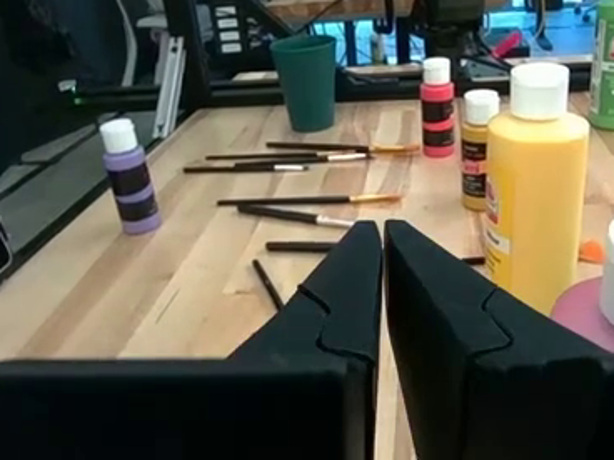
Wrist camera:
Width-wise, the white cap located at (539, 77) comes in at 1.0 inches.
Comparing how far the white cap located at (539, 77) and the purple bottle located at (125, 154) are from the camera, the farther is the purple bottle.
The tall yellow bottle located at (539, 135) appears at a camera distance of 10.2 inches.
